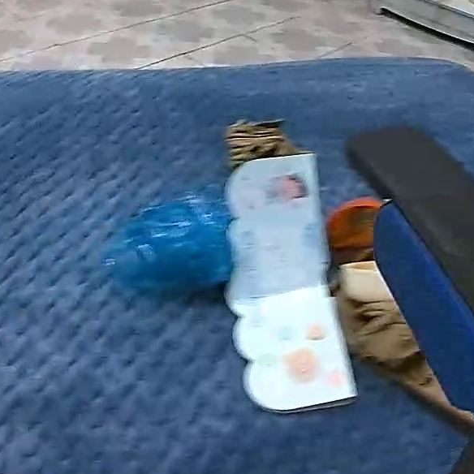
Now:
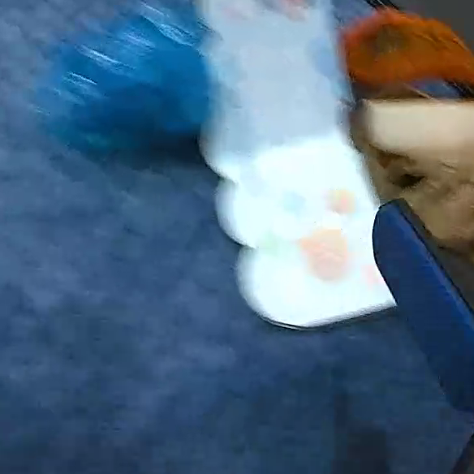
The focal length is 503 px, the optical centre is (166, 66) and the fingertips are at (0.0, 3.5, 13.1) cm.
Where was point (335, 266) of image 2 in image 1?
[308, 374]
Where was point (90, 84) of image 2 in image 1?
[147, 247]
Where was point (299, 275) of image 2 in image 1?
[281, 379]
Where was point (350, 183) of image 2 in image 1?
[323, 319]
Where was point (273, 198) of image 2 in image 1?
[270, 329]
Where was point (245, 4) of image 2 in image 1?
[260, 198]
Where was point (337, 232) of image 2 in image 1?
[311, 351]
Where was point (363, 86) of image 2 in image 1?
[343, 251]
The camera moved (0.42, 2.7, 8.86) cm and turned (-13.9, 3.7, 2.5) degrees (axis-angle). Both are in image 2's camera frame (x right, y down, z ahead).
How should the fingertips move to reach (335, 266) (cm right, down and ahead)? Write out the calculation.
In image 1: (308, 374)
Lens distortion: too large to triangulate
Estimated depth: about 14.5 cm
Right of the camera: about 5.4 cm
Down from the camera: about 6.4 cm
Offset = (right, down, depth) - fingertips = (5.4, 6.4, 14.5) - (0.0, 3.5, 13.1) = (5.4, 2.9, 1.4) cm
Between the fingers? no
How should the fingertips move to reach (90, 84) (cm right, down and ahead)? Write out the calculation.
In image 1: (147, 247)
Lens distortion: too large to triangulate
Estimated depth: about 17.4 cm
Right of the camera = (x - centre x) * depth / focal length = (90 - 166) * 17.4 / 503 = -2.6 cm
Down from the camera = (y - centre y) * depth / focal length = (84 - 66) * 17.4 / 503 = 0.6 cm
Offset = (right, down, depth) - fingertips = (-2.6, 0.6, 17.4) - (0.0, 3.5, 13.1) = (-2.6, -2.9, 4.3) cm
Between the fingers? no
